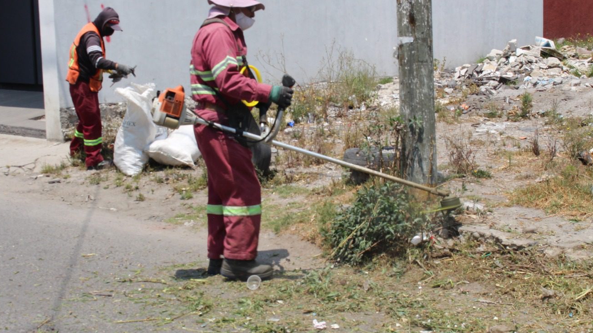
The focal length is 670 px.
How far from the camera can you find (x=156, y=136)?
7787mm

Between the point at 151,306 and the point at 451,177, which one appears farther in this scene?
the point at 451,177

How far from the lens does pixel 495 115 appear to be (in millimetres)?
9744

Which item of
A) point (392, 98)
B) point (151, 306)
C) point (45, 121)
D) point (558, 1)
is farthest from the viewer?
point (558, 1)

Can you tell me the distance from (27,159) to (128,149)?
63.5 inches

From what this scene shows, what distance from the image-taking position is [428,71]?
499 centimetres

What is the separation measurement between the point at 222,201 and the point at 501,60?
11092 millimetres

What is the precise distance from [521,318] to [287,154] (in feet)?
13.6

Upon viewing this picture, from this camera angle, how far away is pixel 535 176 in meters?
6.06

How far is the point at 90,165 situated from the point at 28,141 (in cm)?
185

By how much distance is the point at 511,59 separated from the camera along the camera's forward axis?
13.8 metres

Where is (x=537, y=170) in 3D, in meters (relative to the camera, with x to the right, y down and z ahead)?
(2.27, 0.04, 6.29)

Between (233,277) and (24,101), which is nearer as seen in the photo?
(233,277)

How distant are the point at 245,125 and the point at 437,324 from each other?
5.84ft

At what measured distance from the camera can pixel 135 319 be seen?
13.0 ft

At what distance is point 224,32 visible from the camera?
4305 millimetres

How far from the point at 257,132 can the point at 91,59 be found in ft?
11.3

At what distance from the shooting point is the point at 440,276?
4.43 metres

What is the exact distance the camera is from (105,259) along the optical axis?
16.6 feet

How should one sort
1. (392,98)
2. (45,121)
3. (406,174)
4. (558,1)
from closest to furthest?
(406,174), (45,121), (392,98), (558,1)

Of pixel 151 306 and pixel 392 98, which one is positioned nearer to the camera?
pixel 151 306

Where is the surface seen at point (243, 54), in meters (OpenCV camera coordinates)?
(-0.36, -0.76, 4.51)

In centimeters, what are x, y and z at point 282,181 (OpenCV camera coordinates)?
(-14, 16, 692)
